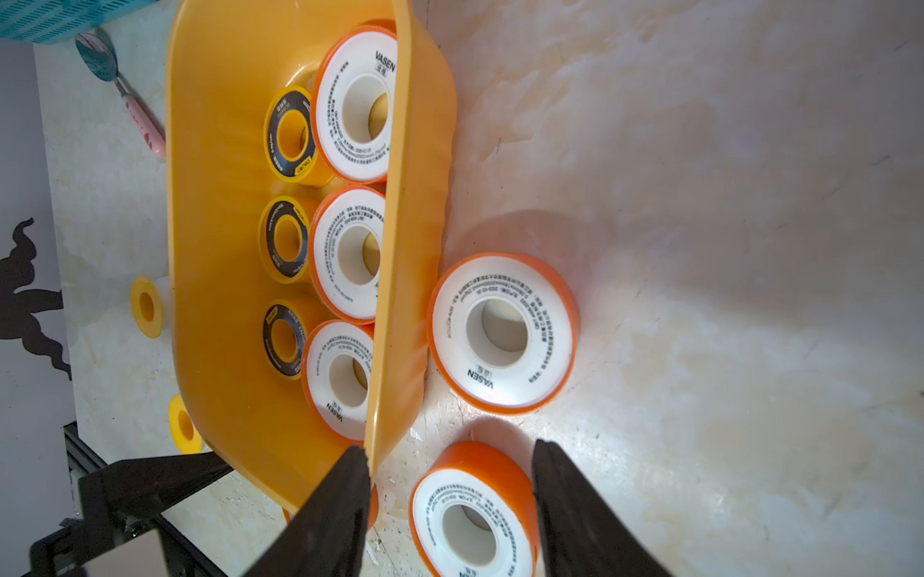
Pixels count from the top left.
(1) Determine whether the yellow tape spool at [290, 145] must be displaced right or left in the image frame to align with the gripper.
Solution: right
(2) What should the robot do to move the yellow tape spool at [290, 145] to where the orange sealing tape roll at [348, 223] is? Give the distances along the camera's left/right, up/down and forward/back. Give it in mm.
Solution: right: 48 millimeters / down: 54 millimeters / back: 29 millimeters
